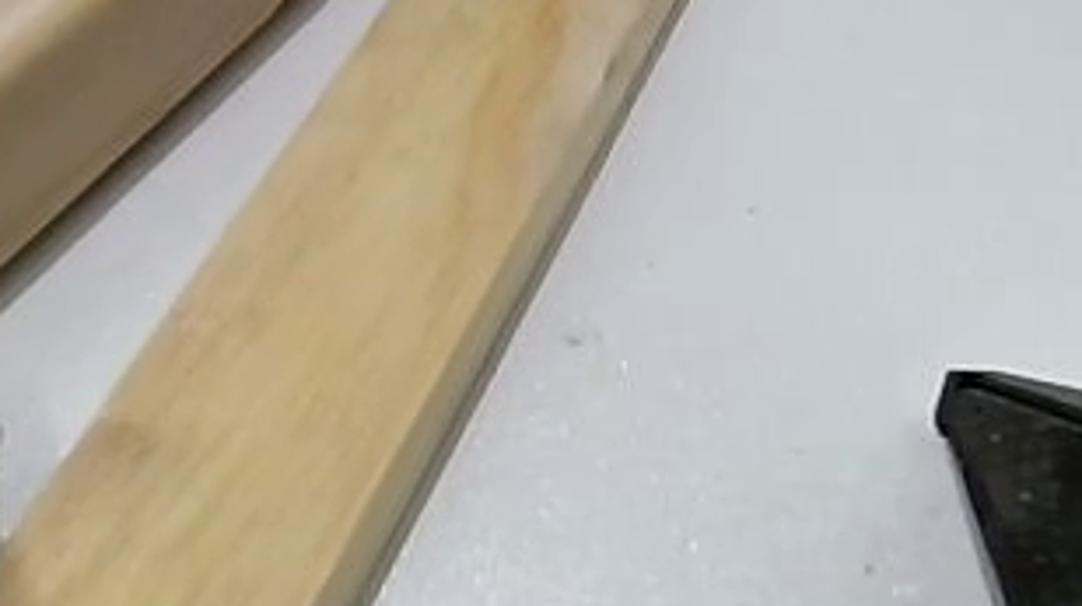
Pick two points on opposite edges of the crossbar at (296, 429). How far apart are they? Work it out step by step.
True span ~ 3.0 cm
Edges: (154, 333), (415, 510)
Apparent span = sqrt((415 - 154)**2 + (510 - 333)**2) = 315 px
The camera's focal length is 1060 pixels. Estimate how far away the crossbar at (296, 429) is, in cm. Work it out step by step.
Distance from the camera = focal length * true span / apparent span = 1060 * 3.0 / 315 = 10.1 cm
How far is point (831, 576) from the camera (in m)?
0.101
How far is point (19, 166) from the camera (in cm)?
11.1
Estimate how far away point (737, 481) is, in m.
0.105
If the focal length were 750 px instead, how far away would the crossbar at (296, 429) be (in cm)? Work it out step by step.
Distance from the camera = focal length * true span / apparent span = 750 * 3.0 / 315 = 7.1 cm
